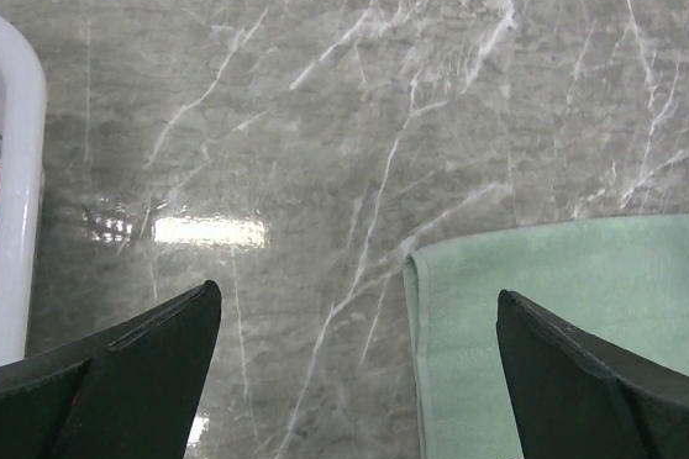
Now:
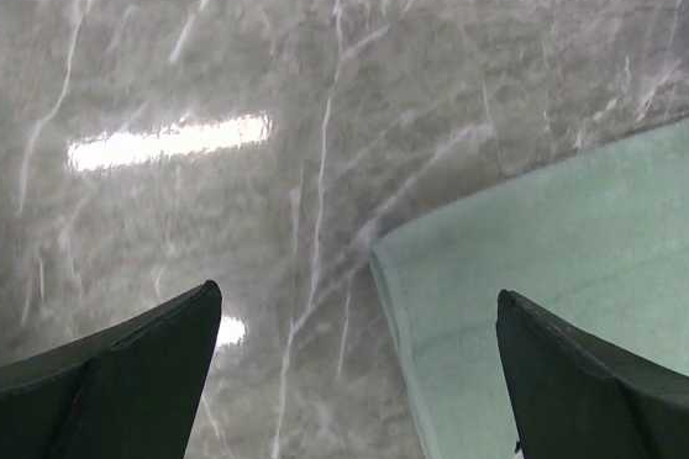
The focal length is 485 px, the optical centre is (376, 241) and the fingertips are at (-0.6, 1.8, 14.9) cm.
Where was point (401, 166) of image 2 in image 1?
[441, 200]
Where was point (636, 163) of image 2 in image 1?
[617, 237]
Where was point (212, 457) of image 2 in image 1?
[235, 415]
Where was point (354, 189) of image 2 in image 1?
[403, 209]
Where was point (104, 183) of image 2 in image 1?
[217, 159]
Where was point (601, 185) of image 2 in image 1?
[589, 248]
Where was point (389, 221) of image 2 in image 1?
[425, 239]
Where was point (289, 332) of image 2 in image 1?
[328, 313]
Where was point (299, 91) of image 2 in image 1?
[376, 129]
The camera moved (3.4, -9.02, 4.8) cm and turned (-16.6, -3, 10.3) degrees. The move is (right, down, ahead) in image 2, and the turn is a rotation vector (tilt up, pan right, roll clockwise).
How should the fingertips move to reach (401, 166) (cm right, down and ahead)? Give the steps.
Same point in image 1: (441, 200)
Lens distortion: small
With the camera's turn undone = (441, 200) rotated by (16.6, 3, -10.3) degrees = (450, 36)
Disparity in y = 36 - 166 = -130 px
Pixels from centre = 36 - 241 = -205 px
Depth = (focal length * move down - pixels from centre * move ahead) / disparity = (485 * (-9.02) - (-205) * 4.8) / (-130) = (-4374.7 - (-984)) / (-130) = -3390.7 / (-130) = 26.1 cm
Right of the camera = (x - centre x) * depth / focal length = (401 - 376) * 26.1 / 485 = 1.3 cm
Down from the camera = (y - centre y) * depth / focal length = (166 - 241) * 26.1 / 485 = -4.0 cm
From the fingertips = (right, down, depth) - fingertips = (1.3, -4.0, 26.1) - (-0.6, 1.8, 14.9) = (1.9, -5.8, 11.2) cm
Between the fingers? no
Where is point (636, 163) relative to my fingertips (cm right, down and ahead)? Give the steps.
Same point in image 1: (617, 237)
Lens distortion: small
With the camera's turn undone = (617, 237) rotated by (16.6, 3, -10.3) degrees = (647, 40)
Disparity in y = 40 - 163 = -123 px
Pixels from centre = 40 - 241 = -201 px
Depth = (focal length * move down - pixels from centre * move ahead) / disparity = (485 * (-9.02) - (-201) * 4.8) / (-123) = (-4374.7 - (-964.8)) / (-123) = -3409.9 / (-123) = 27.7 cm
Right of the camera: about 15.1 cm
Down from the camera: about -4.5 cm
From the fingertips = (right, down, depth) - fingertips = (15.1, -4.5, 27.7) - (-0.6, 1.8, 14.9) = (15.7, -6.3, 12.8) cm
Between the fingers? no
